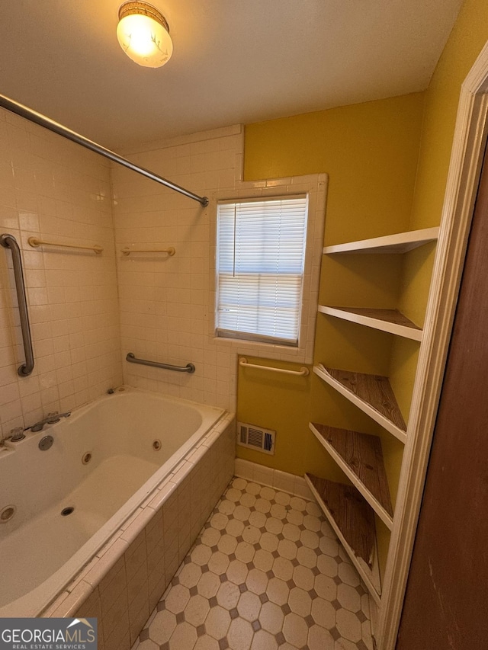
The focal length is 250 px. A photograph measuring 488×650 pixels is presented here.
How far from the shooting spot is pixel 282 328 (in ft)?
5.46

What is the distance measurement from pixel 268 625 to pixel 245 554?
299 mm

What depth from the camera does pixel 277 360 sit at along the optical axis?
1677mm

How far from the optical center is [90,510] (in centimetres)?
150

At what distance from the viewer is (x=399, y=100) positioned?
48.4 inches

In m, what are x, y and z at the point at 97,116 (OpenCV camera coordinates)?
(-0.87, -1.23, 1.45)

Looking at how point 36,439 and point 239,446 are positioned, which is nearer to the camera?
point 36,439

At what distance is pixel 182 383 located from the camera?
197 centimetres

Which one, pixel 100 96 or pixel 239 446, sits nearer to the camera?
pixel 100 96

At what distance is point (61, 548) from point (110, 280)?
1.69m

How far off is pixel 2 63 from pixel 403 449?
7.68ft

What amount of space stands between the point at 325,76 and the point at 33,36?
1.20 m

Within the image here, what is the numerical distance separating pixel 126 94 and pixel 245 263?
1.07 metres

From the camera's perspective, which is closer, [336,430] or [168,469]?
[168,469]

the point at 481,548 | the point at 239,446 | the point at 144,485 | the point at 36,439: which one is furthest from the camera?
the point at 239,446

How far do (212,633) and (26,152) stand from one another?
2.58 metres

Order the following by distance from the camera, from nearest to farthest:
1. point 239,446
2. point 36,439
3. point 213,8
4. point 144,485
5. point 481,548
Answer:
1. point 481,548
2. point 213,8
3. point 144,485
4. point 36,439
5. point 239,446

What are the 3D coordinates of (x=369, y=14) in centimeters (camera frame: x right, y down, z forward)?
(44, -108, 86)

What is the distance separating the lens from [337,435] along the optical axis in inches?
60.1

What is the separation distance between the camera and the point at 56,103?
1340 mm

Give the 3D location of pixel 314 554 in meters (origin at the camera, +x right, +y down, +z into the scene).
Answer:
(0.39, 1.27, 1.35)

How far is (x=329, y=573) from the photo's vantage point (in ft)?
4.16

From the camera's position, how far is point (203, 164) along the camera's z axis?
1637mm
